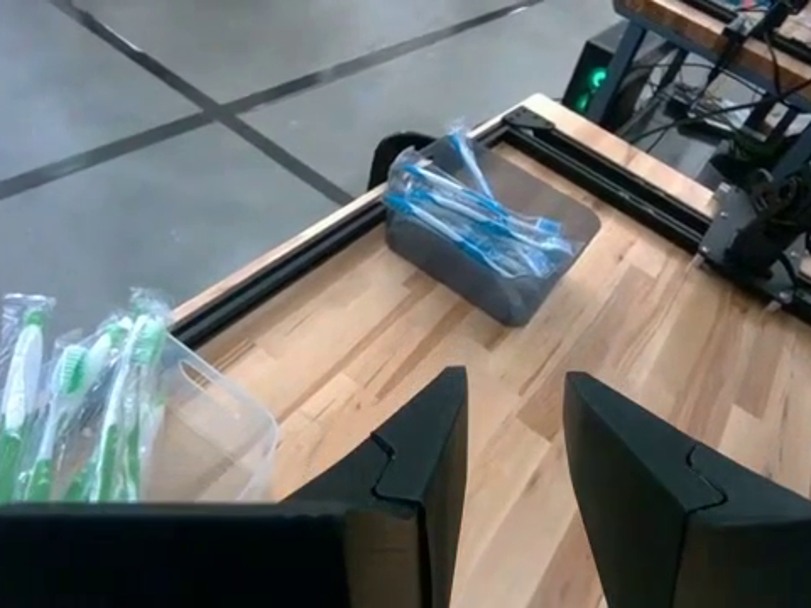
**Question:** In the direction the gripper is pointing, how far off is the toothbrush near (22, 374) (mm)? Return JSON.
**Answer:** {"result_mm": 175}

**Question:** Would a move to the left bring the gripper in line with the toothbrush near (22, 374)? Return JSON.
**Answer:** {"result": true}

